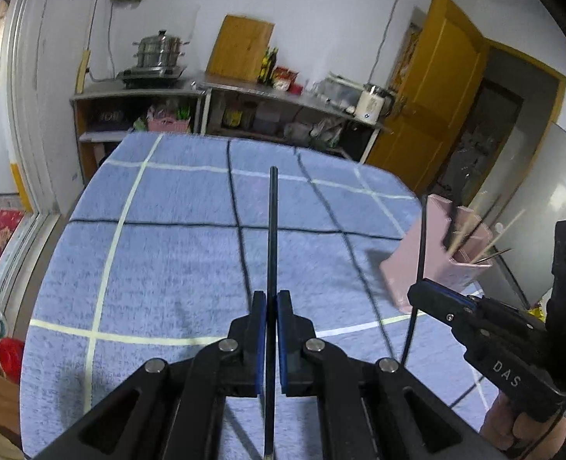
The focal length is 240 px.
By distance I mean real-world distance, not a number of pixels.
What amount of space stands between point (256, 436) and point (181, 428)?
0.16 metres

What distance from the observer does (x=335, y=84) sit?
130.1 cm

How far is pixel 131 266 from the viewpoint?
0.742 feet

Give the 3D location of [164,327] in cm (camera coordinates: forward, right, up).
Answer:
(19.5, -11.3, -9.3)

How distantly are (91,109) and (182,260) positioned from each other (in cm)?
130.7

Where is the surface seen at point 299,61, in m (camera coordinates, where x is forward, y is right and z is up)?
(1.307, 0.125, 1.132)

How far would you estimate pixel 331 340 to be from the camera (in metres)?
0.24

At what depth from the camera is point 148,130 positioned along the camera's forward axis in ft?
3.29

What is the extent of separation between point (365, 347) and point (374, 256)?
0.16 m

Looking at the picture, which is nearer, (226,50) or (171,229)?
(171,229)

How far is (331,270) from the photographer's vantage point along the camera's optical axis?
31.5cm

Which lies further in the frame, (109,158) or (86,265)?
(109,158)

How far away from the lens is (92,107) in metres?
0.86

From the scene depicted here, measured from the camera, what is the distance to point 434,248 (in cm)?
25.6

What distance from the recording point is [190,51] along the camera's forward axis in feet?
3.61

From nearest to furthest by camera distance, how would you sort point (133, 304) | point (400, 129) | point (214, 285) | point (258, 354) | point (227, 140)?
point (258, 354) → point (133, 304) → point (214, 285) → point (227, 140) → point (400, 129)

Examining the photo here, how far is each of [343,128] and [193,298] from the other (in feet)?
5.58

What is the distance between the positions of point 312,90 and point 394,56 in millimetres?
775

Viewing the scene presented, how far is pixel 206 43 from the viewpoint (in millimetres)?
1096

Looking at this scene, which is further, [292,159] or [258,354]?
[292,159]

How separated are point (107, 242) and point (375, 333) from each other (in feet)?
1.15

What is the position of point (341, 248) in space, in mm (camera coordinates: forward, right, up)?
(351, 89, -28)

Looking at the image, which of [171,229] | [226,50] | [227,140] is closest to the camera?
[171,229]
